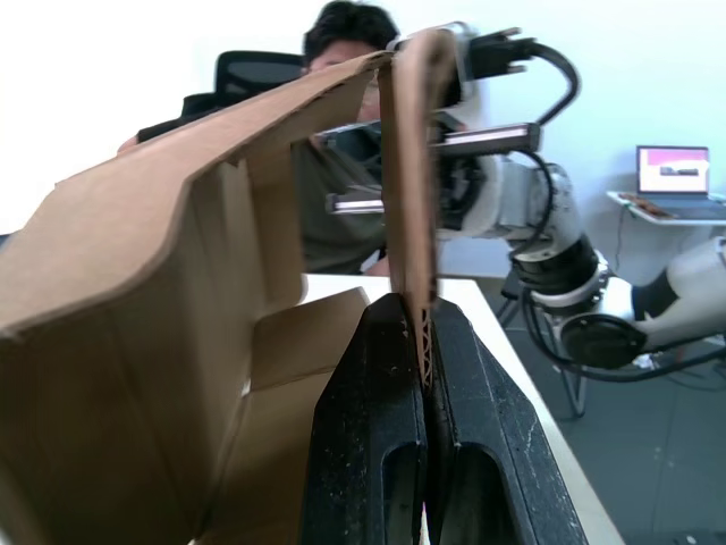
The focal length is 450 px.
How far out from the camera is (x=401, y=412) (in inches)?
2.42

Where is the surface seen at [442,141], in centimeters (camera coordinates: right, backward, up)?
(4.0, -22.6, 6.5)

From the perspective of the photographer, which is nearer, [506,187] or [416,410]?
[416,410]

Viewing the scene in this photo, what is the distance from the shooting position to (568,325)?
365mm

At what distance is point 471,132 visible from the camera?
21.8 cm

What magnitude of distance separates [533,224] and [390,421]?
0.283 metres

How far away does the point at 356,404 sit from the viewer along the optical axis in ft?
0.207

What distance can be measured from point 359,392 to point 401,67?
0.054m

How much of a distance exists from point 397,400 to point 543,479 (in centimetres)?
2.1

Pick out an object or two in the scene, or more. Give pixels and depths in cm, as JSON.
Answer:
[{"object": "seated person", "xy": [352, 28], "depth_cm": 83.6}]

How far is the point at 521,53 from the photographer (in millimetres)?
198

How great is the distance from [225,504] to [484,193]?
219mm

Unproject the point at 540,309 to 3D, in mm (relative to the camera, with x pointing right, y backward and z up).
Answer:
(150, -377, -32)

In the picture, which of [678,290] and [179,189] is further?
[678,290]

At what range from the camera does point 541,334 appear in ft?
1.313

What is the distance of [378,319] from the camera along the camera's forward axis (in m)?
0.077

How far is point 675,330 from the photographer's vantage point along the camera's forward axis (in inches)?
13.16

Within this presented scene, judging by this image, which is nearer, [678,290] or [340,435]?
[340,435]
